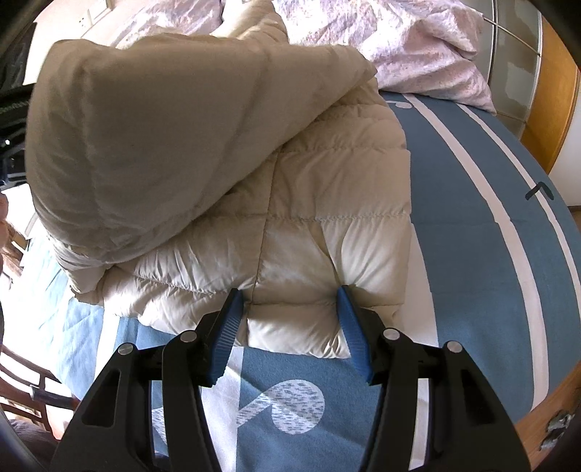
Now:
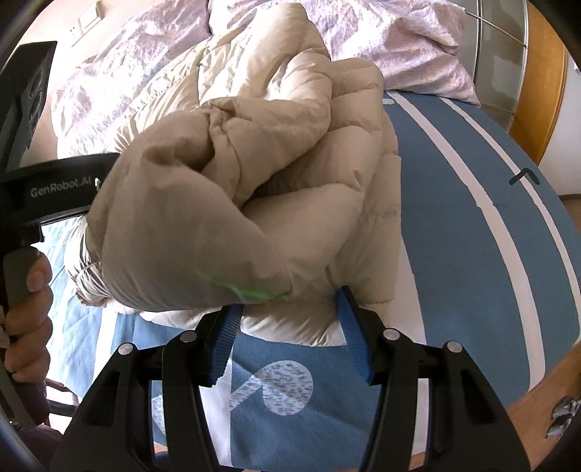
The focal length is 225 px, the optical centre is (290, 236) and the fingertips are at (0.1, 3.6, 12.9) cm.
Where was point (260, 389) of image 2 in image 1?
[269, 407]
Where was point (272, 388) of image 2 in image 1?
[281, 407]
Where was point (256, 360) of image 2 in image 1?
[266, 378]
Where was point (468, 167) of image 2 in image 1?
[486, 179]
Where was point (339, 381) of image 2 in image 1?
[351, 401]
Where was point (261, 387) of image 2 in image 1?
[271, 405]
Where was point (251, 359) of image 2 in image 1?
[261, 376]
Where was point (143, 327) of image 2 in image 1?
[146, 334]
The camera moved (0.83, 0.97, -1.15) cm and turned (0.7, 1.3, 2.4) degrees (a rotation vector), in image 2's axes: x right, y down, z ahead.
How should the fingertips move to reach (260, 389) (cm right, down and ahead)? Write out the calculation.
Same point in image 1: (269, 407)
Lens distortion: too large to triangulate
Depth ≈ 11.9 cm
Right of the camera ≈ -1.9 cm
Down from the camera ≈ 9.9 cm
Offset = (right, down, depth) − fingertips = (-1.9, 9.9, 11.9) − (0.1, 3.6, 12.9) = (-2.0, 6.3, -1.0) cm
Would the fingertips close on that exact spot? no
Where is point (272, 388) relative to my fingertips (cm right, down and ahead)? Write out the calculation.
Same point in image 1: (281, 407)
Lens distortion: too large to triangulate
Depth ≈ 11.9 cm
Right of the camera ≈ -1.2 cm
Down from the camera ≈ 9.7 cm
Offset = (right, down, depth) − fingertips = (-1.2, 9.7, 11.9) − (0.1, 3.6, 12.9) = (-1.3, 6.1, -1.0) cm
Would the fingertips close on that exact spot? no
